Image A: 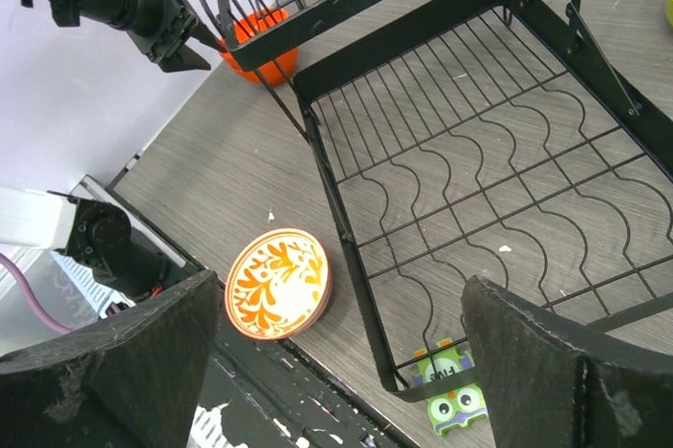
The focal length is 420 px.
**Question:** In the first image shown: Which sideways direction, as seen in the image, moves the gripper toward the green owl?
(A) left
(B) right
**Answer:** B

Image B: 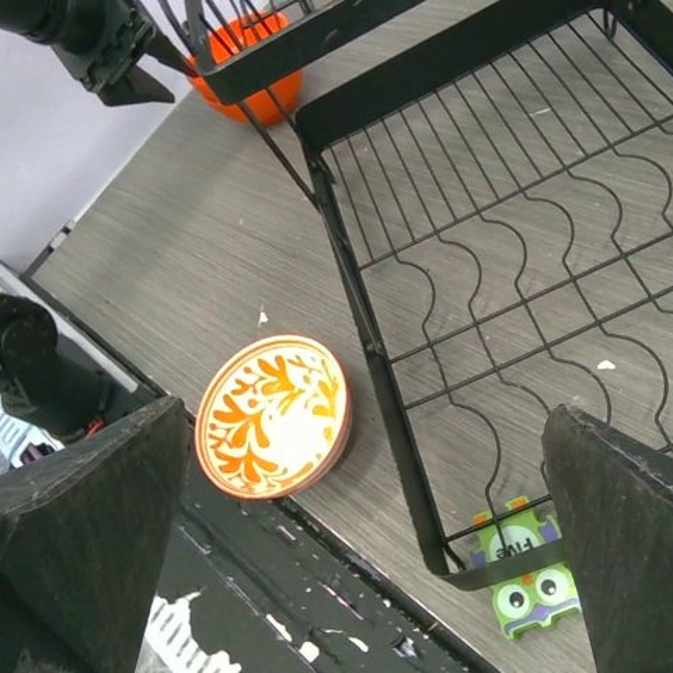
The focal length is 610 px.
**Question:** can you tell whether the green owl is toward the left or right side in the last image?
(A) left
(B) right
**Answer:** B

